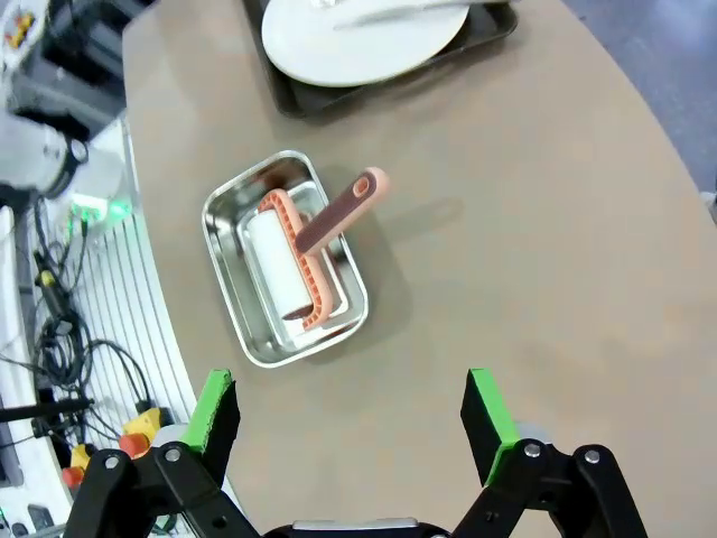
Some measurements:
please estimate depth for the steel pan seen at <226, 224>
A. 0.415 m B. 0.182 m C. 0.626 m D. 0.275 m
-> A
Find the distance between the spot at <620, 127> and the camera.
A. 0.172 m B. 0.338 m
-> B
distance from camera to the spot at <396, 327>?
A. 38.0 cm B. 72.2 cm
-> A
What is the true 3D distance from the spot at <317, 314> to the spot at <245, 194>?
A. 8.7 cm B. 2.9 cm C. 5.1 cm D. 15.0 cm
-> D
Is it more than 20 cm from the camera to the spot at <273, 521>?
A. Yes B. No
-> A
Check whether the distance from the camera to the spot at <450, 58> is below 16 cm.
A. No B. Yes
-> A
